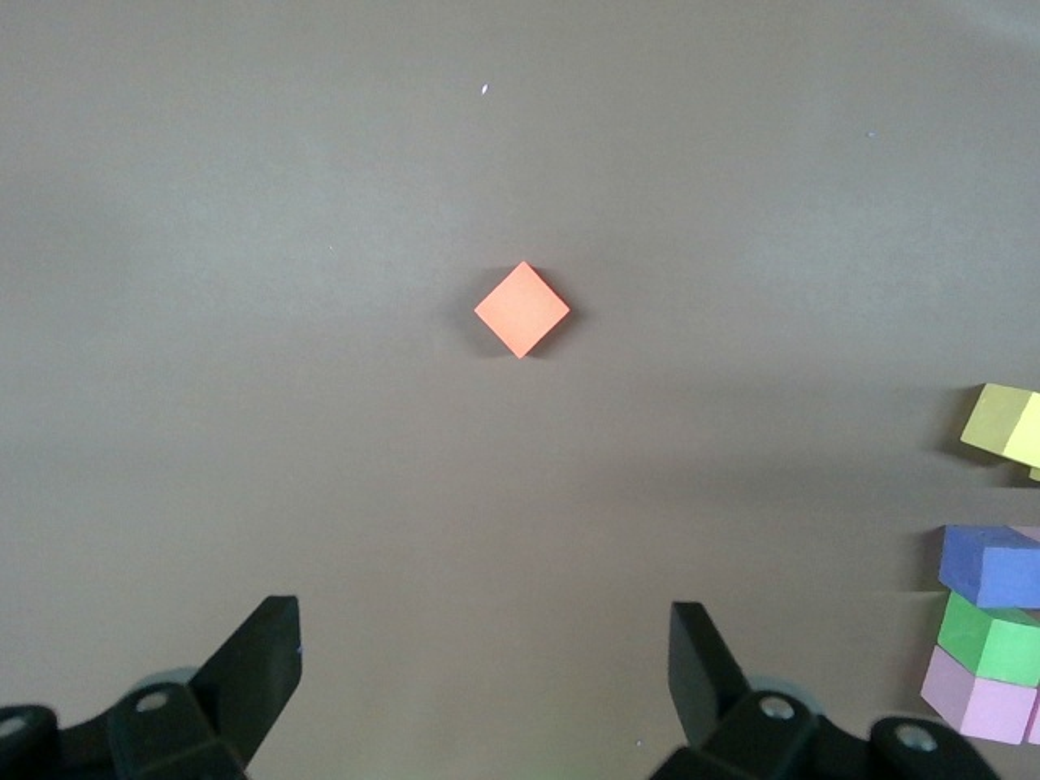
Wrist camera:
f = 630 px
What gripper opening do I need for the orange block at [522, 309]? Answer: Around 0.061 m, I'd say.
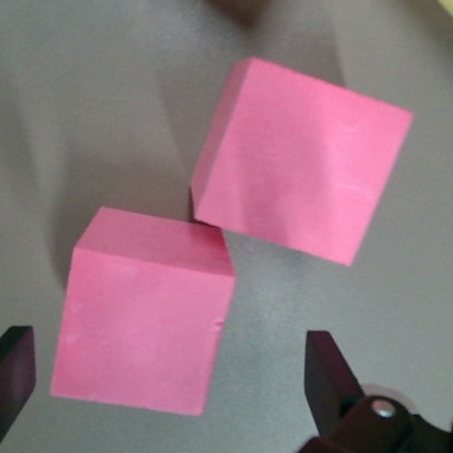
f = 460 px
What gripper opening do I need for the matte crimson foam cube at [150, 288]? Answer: Around 0.058 m, I'd say.
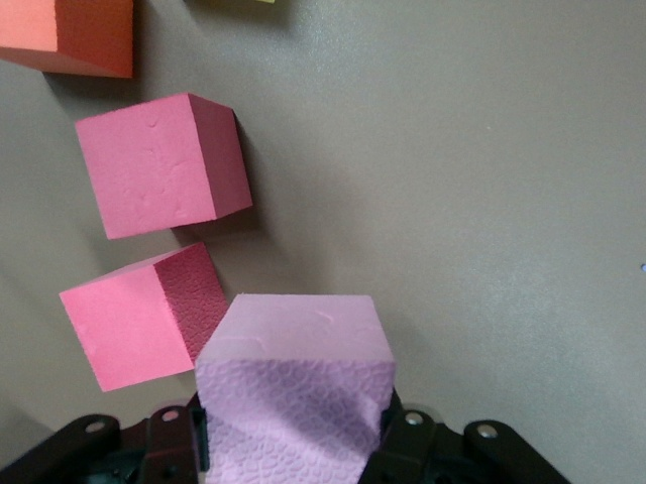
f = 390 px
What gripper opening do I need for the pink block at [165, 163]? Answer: Around 0.080 m, I'd say.
